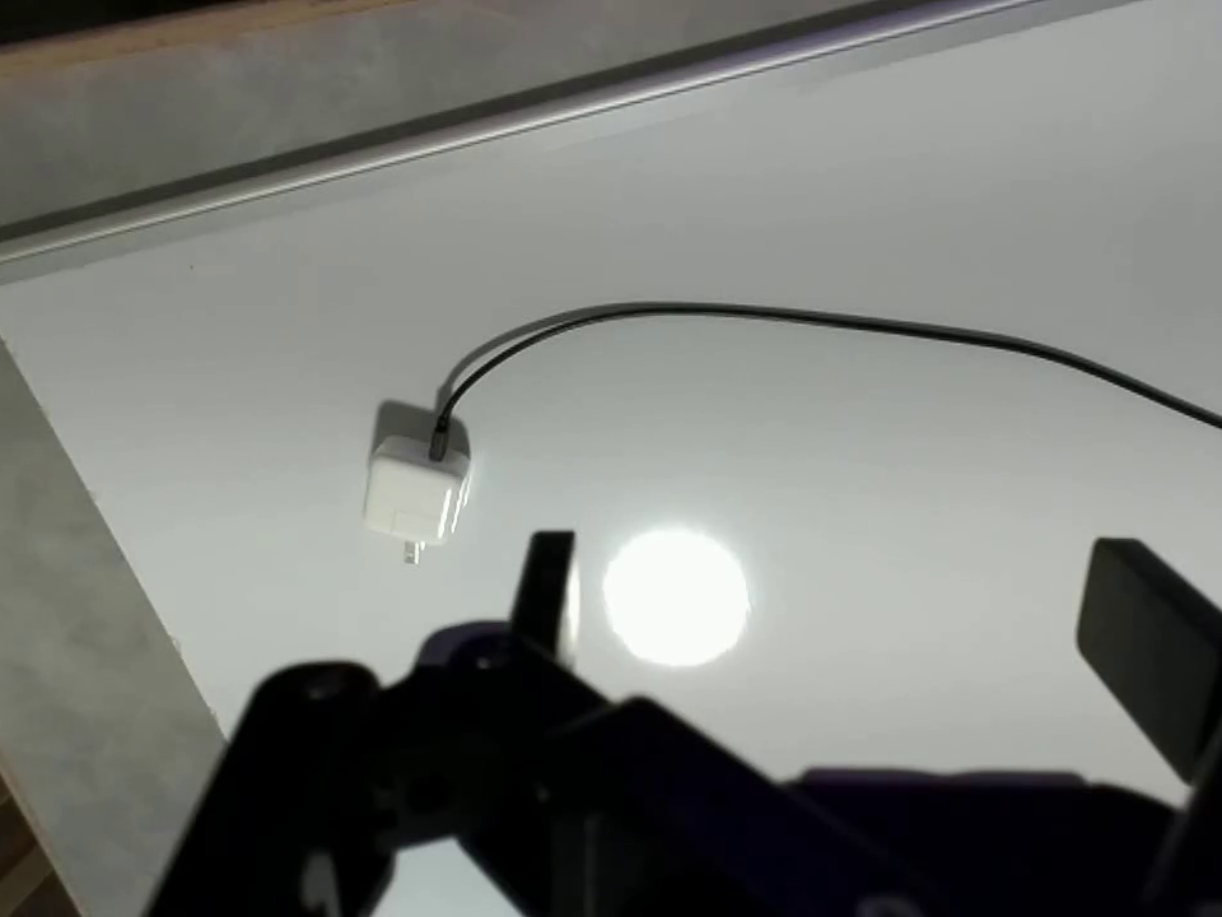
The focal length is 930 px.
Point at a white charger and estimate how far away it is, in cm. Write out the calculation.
Location: (418, 488)
Edges: (401, 539), (429, 444)
Size in pixels = sqrt((429 - 401)^2 + (539 - 444)^2) = 99 px
Physical size ≈ 5.1 cm
Depth = focal length * physical size / size in pixels = 930 * 5.1 / 99 = 47.9 cm
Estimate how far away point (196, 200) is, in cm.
43.1
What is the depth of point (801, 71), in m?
0.40
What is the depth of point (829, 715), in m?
0.55
